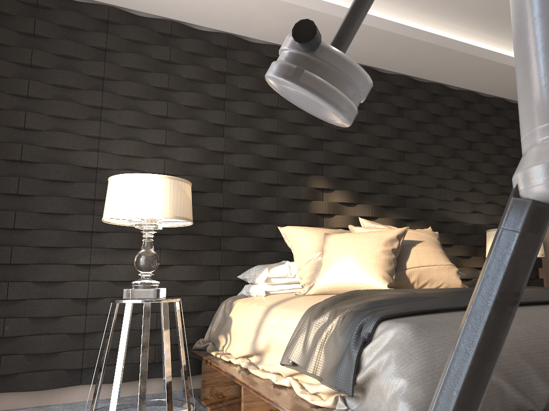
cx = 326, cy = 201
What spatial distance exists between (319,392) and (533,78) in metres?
1.57

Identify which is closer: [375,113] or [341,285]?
[341,285]

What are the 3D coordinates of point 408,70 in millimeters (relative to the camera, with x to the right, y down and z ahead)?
(718, -1140, 4130)

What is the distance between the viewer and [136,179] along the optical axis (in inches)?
94.1

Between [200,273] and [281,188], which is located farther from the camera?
[281,188]

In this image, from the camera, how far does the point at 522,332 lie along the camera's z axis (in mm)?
1487

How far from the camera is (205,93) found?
3.35 meters

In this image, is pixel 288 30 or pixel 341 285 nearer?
pixel 341 285

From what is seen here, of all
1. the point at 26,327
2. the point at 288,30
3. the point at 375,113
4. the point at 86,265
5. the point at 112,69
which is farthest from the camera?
the point at 375,113

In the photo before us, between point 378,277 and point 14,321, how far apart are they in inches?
79.6

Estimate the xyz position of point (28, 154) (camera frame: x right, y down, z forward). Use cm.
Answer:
(-175, -27, 277)

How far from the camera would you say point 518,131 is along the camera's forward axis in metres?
4.78

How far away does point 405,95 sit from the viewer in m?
4.22

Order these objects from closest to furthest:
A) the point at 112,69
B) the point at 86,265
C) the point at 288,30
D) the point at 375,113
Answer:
the point at 86,265 < the point at 112,69 < the point at 288,30 < the point at 375,113

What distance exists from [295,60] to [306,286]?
8.07ft

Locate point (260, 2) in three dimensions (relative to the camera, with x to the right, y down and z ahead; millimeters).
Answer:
(-433, -1305, 3097)

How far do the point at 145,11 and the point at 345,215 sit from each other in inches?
79.8

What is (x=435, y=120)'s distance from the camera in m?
4.33

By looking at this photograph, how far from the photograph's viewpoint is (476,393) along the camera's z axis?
245 mm

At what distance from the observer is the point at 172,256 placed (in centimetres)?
306

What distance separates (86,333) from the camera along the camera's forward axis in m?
2.80

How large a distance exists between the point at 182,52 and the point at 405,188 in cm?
205

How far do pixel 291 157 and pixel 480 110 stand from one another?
211 cm
